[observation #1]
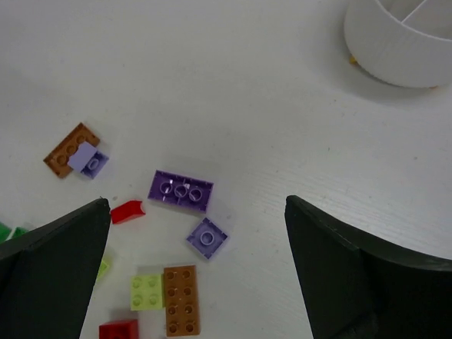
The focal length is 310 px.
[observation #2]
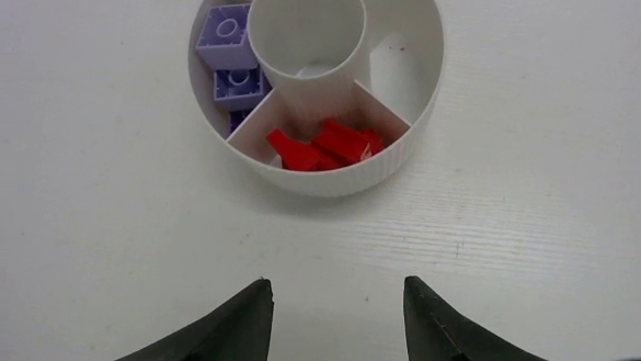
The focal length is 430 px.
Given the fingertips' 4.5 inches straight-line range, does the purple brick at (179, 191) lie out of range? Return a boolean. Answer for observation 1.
true
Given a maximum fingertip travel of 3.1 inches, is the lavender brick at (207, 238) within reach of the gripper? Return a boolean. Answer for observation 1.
false
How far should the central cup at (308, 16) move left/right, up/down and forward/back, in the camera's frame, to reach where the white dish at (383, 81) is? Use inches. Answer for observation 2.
right: 1.9 inches, down: 0.6 inches, forward: 2.5 inches
